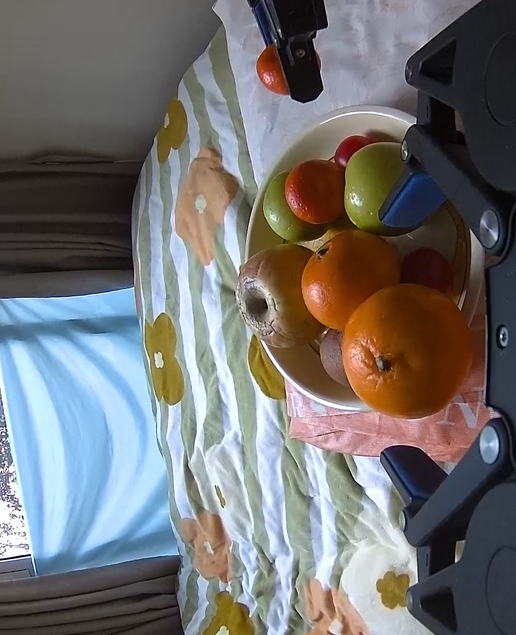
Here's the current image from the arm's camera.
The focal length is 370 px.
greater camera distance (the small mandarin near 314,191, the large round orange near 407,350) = small mandarin
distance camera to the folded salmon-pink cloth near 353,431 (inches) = 9.7
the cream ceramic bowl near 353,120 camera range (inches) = 8.2
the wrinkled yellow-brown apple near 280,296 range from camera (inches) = 8.9
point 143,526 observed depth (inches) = 50.1
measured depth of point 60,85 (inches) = 35.5
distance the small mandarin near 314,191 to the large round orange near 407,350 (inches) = 4.4
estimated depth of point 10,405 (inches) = 45.5
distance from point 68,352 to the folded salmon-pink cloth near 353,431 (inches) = 54.8
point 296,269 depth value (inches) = 8.8
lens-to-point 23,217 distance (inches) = 46.8
